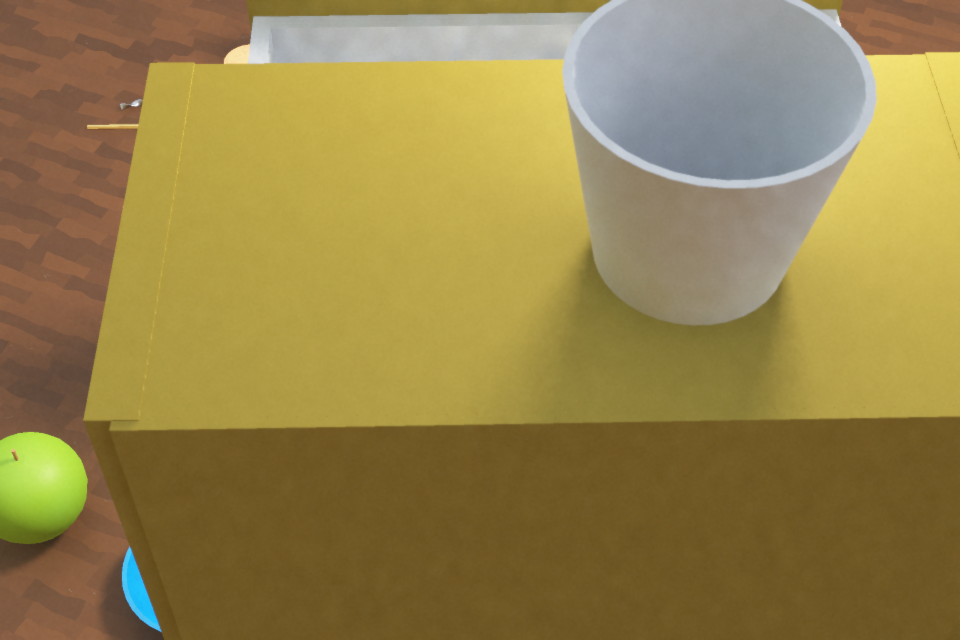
What's the camera's distance to the cup @ <709, 123> in cm? Return JSON. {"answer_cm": 47.8}
which one is more distant the surface at <114, 170> or the surface at <135, 611>
Return JSON. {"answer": "surface at <114, 170>"}
depth from camera for the surface at <266, 482>
(in cm) Return JSON. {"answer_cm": 45.6}
Is the surface at <103, 495> or the surface at <143, 56> the nearer one? Return JSON. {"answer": "surface at <103, 495>"}
how far between the surface at <266, 482> and the cup @ <709, 123>
(in cm) Return JSON. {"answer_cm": 18.7}
Is the separation between the surface at <254, 468> and the camera under 77 centimetres? Return JSON. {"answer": true}
How far from the camera would you say the surface at <32, 353> is in cm? Return JSON. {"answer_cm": 106.1}
